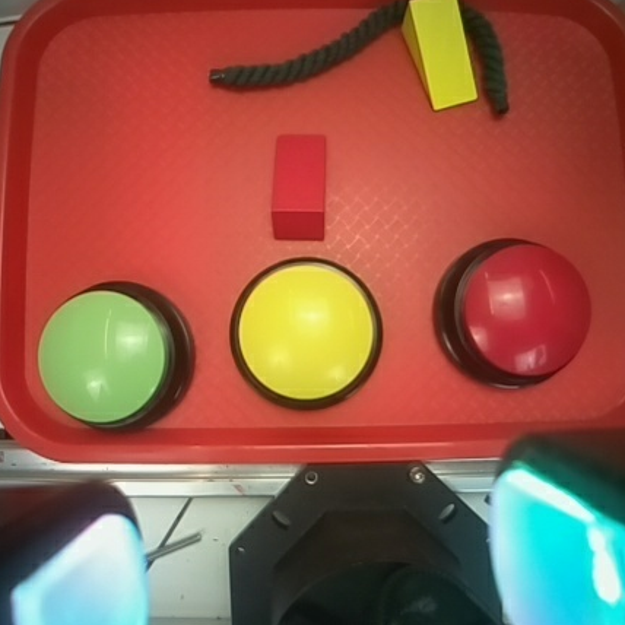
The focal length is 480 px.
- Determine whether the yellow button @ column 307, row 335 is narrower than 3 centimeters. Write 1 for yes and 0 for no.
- 0
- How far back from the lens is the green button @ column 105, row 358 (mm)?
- Approx. 251 millimeters
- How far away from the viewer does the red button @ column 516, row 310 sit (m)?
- Approx. 0.255 meters
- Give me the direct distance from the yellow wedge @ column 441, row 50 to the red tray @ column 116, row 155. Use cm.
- Approx. 20.8 centimeters
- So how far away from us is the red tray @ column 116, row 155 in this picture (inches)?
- Approx. 11.4 inches
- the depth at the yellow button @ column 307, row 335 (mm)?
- Approx. 252 millimeters
